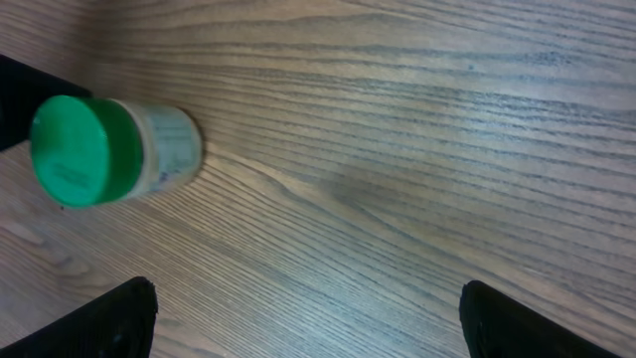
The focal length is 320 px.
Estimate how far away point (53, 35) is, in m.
0.298
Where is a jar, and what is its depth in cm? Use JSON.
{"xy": [117, 148], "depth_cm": 18.6}
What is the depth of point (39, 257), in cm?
34.4
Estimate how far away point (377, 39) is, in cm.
20.2
